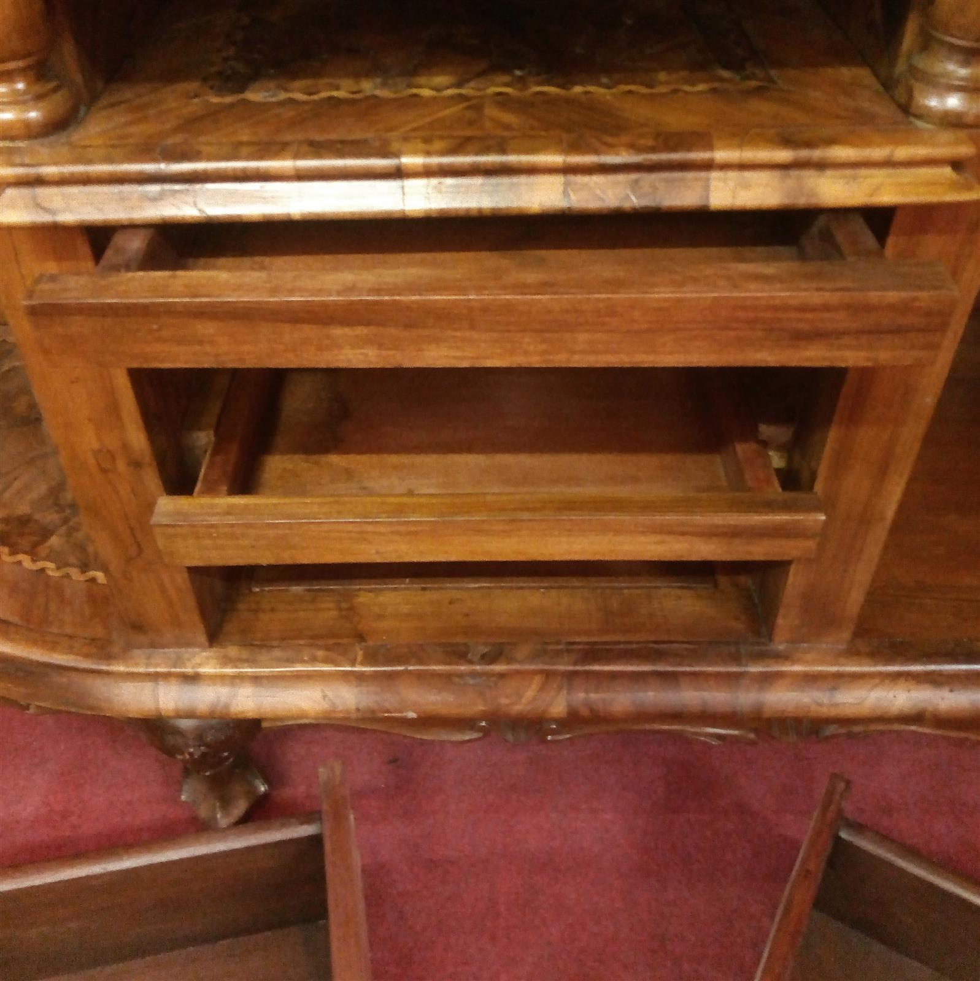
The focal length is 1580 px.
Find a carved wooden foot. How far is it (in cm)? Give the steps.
Location: (212, 764)
Opposite edges: (177, 719), (248, 809)
Apparent size = √((248 - 177)² + (809 - 719)²) = 115 px
Real size ≈ 9.0 cm
Depth = focal length · real size / apparent size = 1580 · 9.0 / 115 = 123.7 cm
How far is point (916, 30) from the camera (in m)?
0.922
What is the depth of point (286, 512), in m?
1.016
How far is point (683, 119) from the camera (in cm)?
94.1
